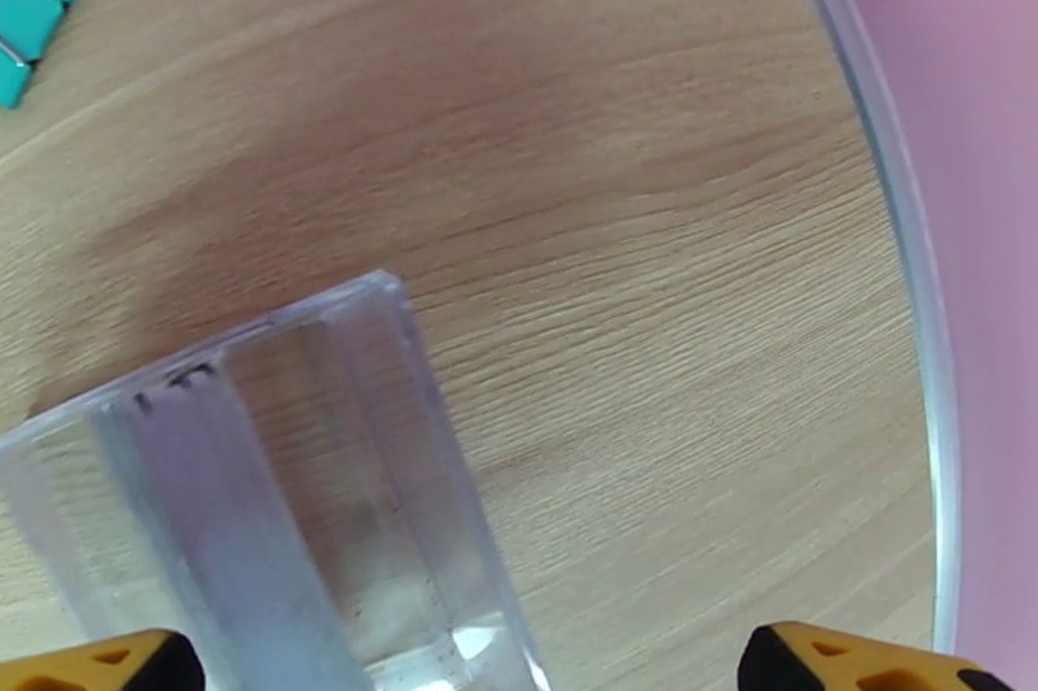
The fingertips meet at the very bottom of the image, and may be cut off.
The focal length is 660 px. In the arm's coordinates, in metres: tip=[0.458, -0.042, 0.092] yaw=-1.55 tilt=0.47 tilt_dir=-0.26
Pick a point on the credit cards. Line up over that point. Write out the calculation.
Credit cards: at (234, 547)
Going straight down, the gripper lands at: (428, 524)
Error right in the image ≈ -0.038 m
Error up in the image ≈ 0.016 m (measured in the arm's xy plane; from this camera angle, the point appears below the landing spot)
Image right, in the arm's axes = (cos(yaw), sin(yaw)) = (cos(-1.55), sin(-1.55)) = (0.021, -1.000)
Image up, in the arm's axes = (-sin(yaw), cos(yaw)) = (1.000, 0.021)
Move = error right × image right + error up × image up = -0.038 × (0.021, -1.000) + 0.016 × (1.000, 0.021) = (0.015, 0.038) m
Target = tip + move = (0.458, -0.042) + (0.015, 0.038) = (0.473, -0.004) m
Distance to move = √(0.015² + 0.038²) = 0.041 m
Lined up before moving (within 0.02 m)? 0.041 ≥ 0.02, so no
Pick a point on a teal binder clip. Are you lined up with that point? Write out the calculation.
Teal binder clip: at (8, 13)
Going straight down, the gripper lands at: (428, 524)
Error right in the image ≈ -0.126 m
Error up in the image ≈ 0.148 m
Image right, in the arm's axes = (cos(yaw), sin(yaw)) = (cos(-1.55), sin(-1.55)) = (0.021, -1.000)
Image up, in the arm's axes = (-sin(yaw), cos(yaw)) = (1.000, 0.021)
Move = error right × image right + error up × image up = -0.126 × (0.021, -1.000) + 0.148 × (1.000, 0.021) = (0.145, 0.129) m
Target = tip + move = (0.458, -0.042) + (0.145, 0.129) = (0.603, 0.087) m
Distance to move = √(0.145² + 0.129²) = 0.194 m
Lined up (within 0.02 m)? 0.194 ≥ 0.02, so no
